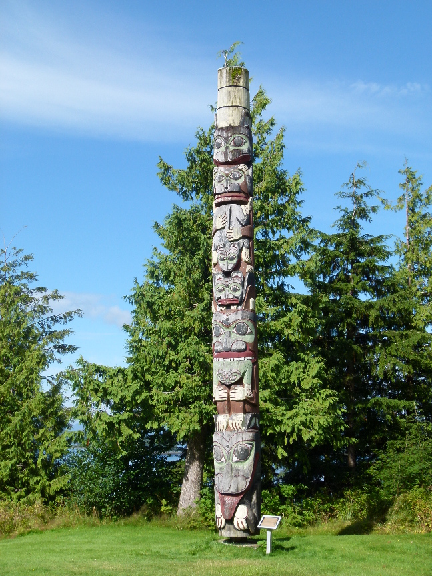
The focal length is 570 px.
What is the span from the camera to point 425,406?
17.0m

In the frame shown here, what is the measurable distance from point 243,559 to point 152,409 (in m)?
5.87

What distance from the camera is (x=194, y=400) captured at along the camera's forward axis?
14414mm

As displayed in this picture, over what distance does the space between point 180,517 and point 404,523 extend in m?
5.27

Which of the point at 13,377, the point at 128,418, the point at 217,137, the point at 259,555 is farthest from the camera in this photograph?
the point at 13,377

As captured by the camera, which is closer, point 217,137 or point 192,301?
point 217,137

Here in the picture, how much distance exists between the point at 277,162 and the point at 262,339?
16.1 feet

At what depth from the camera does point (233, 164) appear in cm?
1137

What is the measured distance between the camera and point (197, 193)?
16266 mm

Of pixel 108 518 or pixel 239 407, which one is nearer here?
pixel 239 407

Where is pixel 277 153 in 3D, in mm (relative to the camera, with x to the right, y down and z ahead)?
(1692, -3726, 15930)

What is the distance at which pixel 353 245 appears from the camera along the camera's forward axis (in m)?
17.9

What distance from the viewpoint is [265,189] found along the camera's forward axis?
15.5 meters

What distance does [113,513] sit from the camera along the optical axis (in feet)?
49.6

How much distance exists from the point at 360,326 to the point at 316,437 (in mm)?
5125

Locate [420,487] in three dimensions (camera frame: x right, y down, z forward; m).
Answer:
(4.90, 4.78, 13.78)

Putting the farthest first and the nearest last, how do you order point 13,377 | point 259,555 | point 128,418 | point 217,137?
point 13,377 → point 128,418 → point 217,137 → point 259,555

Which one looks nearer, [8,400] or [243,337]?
[243,337]

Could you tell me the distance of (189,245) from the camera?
49.9 feet

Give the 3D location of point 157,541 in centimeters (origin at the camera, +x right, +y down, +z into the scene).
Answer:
(-119, 519, 1175)

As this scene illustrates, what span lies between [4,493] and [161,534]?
527cm

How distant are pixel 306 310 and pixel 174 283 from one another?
11.6ft

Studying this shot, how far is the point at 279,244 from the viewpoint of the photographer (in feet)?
50.1
